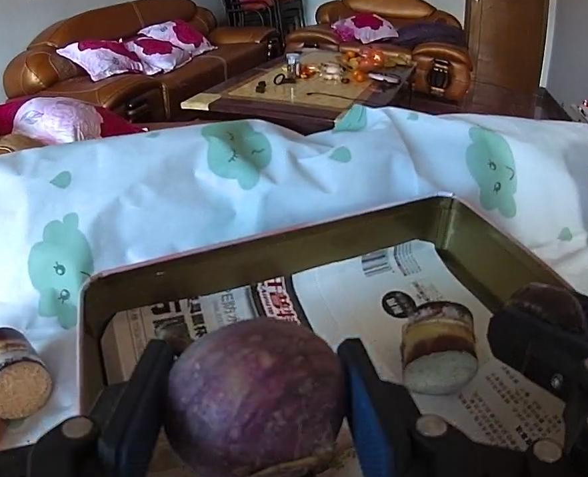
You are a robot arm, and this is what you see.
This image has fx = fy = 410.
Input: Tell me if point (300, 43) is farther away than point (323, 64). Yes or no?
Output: Yes
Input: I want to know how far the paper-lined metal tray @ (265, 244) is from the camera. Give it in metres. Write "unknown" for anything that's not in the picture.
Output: About 0.19 m
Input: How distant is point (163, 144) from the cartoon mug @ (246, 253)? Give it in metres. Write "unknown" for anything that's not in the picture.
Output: unknown
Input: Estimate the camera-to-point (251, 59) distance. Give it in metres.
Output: About 2.93 m
